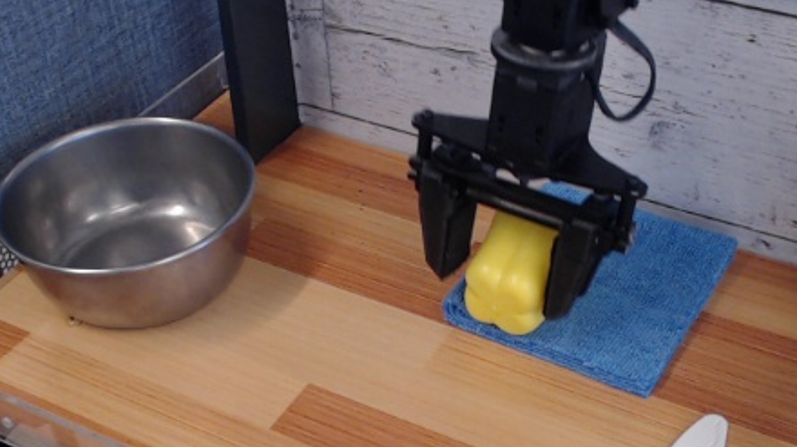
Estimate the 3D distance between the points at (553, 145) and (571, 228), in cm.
3.4
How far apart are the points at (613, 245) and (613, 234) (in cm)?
0.5
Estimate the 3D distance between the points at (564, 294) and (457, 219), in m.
0.059
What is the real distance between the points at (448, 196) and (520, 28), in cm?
7.9
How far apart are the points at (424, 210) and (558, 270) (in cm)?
6.4
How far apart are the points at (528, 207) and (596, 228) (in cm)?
3.4
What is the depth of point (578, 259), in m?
0.443
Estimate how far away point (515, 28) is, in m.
0.408
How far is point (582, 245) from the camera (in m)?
0.439
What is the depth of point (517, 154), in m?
0.435
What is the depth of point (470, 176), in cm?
46.1
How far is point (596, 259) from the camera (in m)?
0.467
